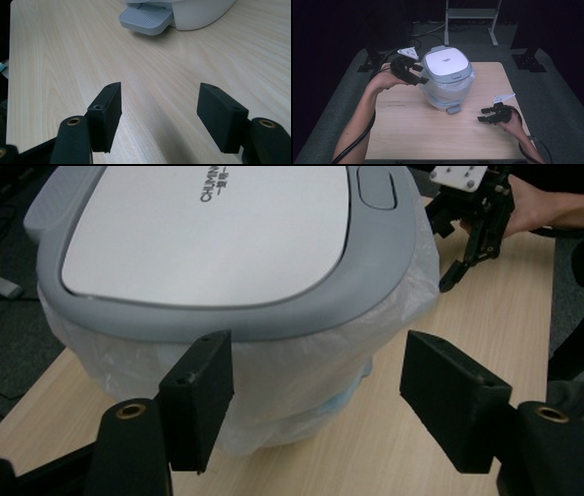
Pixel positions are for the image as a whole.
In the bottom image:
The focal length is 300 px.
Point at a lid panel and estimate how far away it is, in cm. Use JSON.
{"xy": [212, 183], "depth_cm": 17.2}
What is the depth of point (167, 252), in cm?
15.0
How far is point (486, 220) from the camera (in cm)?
33.1
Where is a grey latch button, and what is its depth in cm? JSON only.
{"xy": [375, 188], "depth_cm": 16.6}
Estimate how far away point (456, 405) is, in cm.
7.7
